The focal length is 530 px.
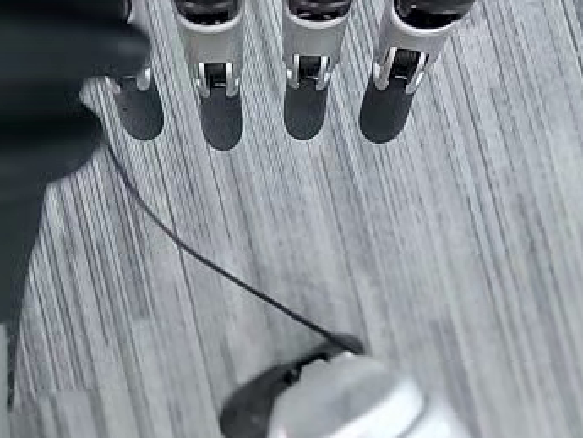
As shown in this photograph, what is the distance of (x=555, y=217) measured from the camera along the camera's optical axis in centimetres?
65.9

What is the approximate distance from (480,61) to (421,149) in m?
0.121

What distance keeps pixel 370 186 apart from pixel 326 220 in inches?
2.53

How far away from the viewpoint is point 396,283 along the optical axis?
642 mm

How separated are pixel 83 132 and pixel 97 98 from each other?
64.3 centimetres

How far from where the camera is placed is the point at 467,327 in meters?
0.641

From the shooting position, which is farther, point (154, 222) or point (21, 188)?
point (154, 222)

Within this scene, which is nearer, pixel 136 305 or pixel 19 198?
pixel 19 198

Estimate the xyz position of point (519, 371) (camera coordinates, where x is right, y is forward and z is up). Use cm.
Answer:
(25.3, 63.9, -17.3)

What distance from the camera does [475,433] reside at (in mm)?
629

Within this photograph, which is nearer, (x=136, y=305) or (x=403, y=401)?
(x=403, y=401)

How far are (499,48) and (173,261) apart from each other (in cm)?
45.4

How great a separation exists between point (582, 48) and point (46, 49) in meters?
0.742

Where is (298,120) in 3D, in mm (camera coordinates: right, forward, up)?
(2, 197, 36)

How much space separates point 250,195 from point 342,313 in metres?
0.177

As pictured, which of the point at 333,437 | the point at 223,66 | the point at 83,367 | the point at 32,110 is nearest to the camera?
the point at 32,110

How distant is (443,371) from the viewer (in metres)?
0.634

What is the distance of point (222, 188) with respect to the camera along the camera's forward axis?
644 millimetres

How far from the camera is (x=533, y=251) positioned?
25.75 inches

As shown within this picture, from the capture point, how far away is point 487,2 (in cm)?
67.9

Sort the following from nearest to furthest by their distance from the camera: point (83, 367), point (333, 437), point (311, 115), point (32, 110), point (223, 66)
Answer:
point (32, 110) → point (223, 66) → point (311, 115) → point (333, 437) → point (83, 367)

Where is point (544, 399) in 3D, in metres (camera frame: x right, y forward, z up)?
(0.280, 0.637, -0.204)

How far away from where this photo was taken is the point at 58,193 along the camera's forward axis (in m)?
0.630
